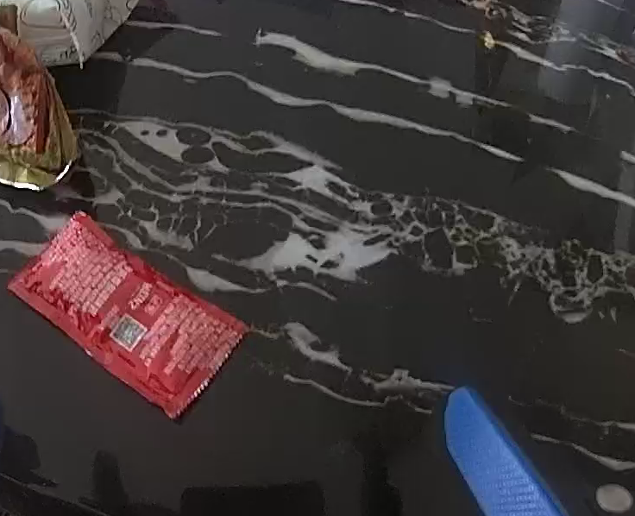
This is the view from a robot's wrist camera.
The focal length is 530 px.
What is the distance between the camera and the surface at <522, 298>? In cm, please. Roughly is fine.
19 centimeters
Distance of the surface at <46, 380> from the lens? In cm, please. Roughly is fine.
15 centimeters
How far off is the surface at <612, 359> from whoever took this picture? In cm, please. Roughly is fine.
18 centimeters
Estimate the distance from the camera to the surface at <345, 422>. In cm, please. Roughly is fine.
16 centimeters
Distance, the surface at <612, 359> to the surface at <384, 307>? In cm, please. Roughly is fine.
9 centimeters
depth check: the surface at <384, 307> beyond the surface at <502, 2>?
no
